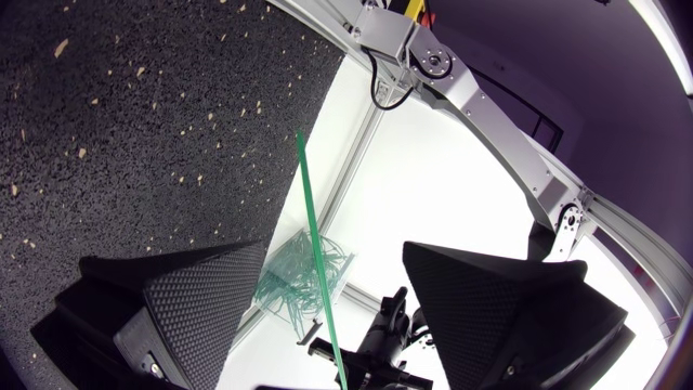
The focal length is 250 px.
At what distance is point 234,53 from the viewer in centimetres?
15.6

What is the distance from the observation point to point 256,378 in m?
0.46

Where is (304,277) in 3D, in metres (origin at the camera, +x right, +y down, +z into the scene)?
(-0.068, 0.206, 0.503)

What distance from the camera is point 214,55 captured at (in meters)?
0.14

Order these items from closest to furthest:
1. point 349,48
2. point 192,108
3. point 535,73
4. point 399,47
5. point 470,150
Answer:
point 192,108, point 399,47, point 349,48, point 470,150, point 535,73

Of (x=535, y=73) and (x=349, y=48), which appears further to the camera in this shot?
(x=535, y=73)

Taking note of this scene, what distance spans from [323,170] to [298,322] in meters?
0.35

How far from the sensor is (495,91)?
2146 millimetres

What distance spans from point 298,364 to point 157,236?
2.000 ft

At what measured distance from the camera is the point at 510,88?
80.90 inches

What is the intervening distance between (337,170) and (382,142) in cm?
15.9

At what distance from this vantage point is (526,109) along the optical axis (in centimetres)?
205.2

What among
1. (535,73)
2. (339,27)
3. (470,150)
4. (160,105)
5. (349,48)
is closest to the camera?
(160,105)

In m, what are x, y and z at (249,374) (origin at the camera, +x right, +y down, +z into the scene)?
(-0.226, 0.499, 0.468)

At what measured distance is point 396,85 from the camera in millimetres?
599

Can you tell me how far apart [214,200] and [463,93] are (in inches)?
12.06

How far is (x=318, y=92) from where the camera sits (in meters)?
0.32

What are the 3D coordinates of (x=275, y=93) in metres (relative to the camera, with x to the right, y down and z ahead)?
(-0.062, -0.091, 0.234)

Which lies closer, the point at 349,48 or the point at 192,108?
the point at 192,108

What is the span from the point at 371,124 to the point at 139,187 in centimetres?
62.3

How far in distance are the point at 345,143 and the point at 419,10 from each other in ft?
1.25

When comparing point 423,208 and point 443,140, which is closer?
point 443,140

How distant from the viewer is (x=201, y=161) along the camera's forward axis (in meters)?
0.19
